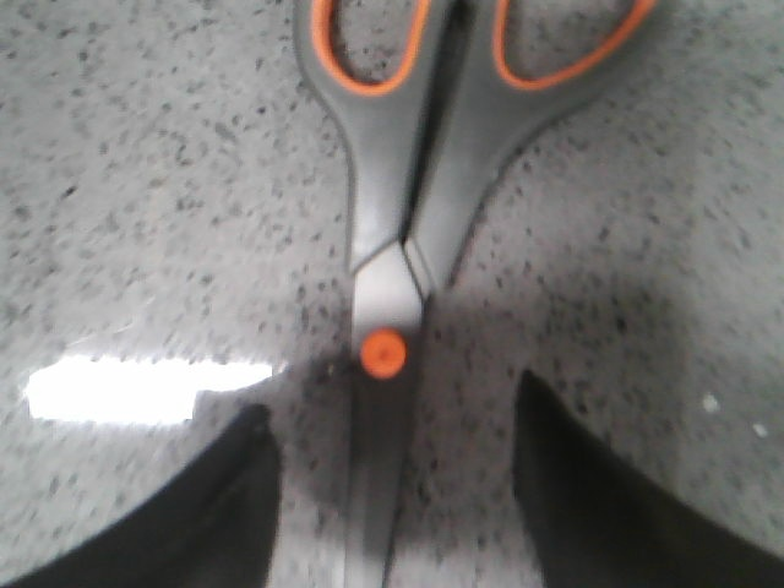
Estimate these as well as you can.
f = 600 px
Prompt: how far left right up down to get on the scissors
No need to be exact. Tell me briefly.
Response: Adjust 0 centimetres right and 3 centimetres up.

